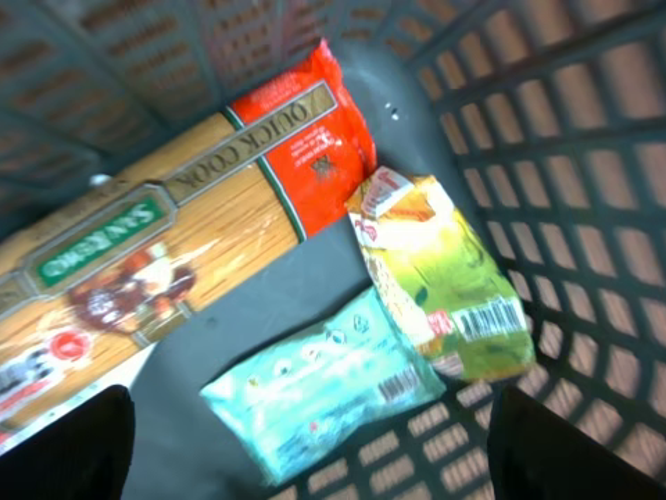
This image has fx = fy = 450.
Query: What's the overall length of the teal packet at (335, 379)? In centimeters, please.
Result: 12.1 centimeters
